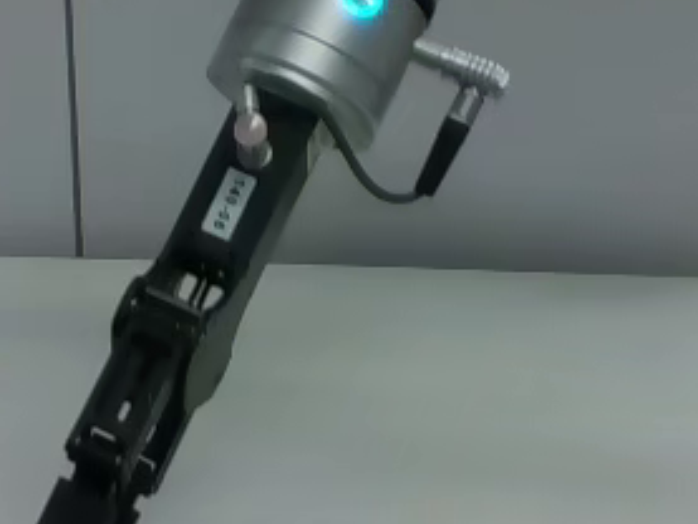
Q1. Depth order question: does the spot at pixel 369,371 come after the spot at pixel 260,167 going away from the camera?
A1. Yes.

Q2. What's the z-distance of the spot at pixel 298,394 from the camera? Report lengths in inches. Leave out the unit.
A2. 26

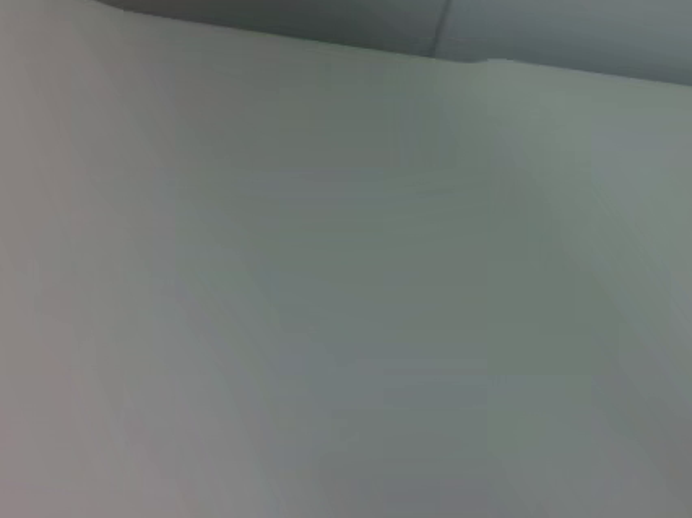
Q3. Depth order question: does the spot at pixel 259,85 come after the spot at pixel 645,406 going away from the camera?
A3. Yes.

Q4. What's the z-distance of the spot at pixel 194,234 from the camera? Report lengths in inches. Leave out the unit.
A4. 20

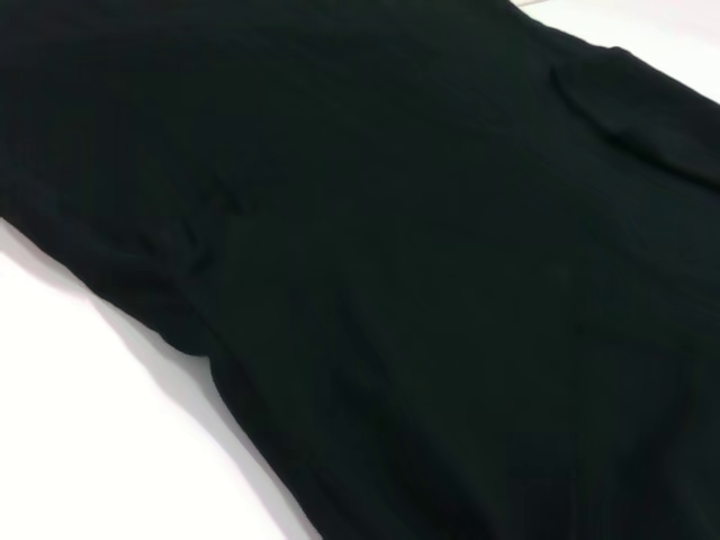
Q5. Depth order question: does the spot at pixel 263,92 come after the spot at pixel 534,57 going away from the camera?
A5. No.

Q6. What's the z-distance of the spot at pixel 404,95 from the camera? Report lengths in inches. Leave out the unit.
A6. 18

